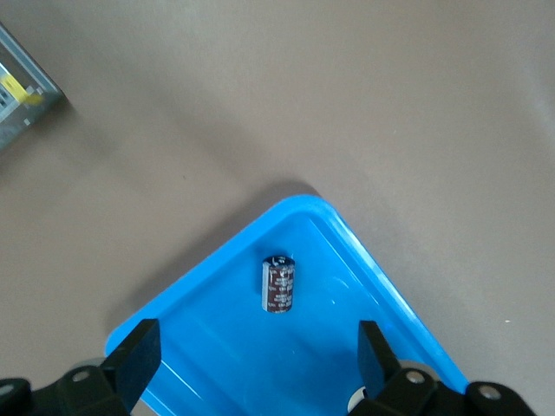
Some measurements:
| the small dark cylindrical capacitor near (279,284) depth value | 11.8 inches. |
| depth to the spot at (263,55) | 11.2 inches. |
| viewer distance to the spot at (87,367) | 4.3 inches. |
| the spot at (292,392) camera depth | 14.3 inches. |
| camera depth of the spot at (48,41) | 11.0 inches. |
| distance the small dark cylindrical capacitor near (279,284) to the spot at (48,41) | 11.2 inches. |
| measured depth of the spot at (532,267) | 13.1 inches. |
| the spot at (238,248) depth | 11.4 inches. |
